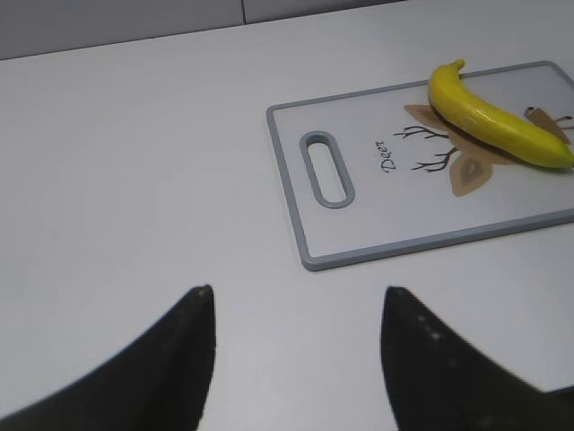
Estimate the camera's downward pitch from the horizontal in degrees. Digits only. 52
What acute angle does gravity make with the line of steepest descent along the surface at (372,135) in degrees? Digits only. 89
